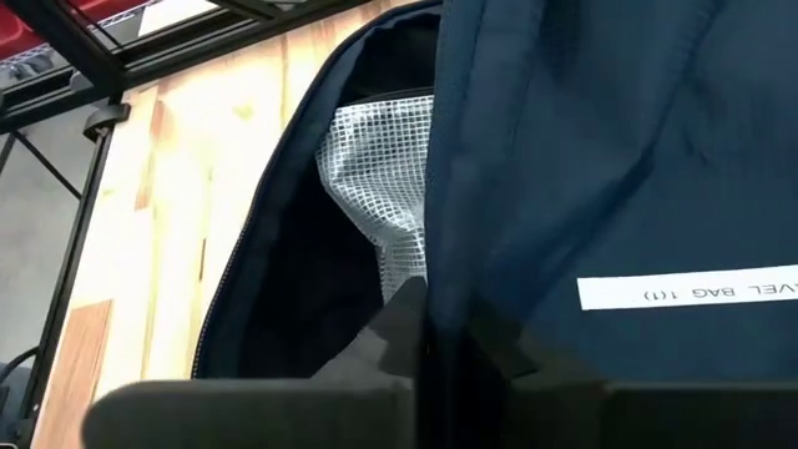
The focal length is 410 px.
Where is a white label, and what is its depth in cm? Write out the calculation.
Location: (757, 284)
Edges: (687, 273), (689, 304)
Size in the image = sqrt((689 - 687)^2 + (304 - 273)^2) = 31 px
Actual size ≈ 1.2 cm
Distance from the camera = focal length * actual size / size in the image = 410 * 1.2 / 31 = 15.9 cm
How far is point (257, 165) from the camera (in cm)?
39.1
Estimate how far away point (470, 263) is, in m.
0.09
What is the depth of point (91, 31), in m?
0.47
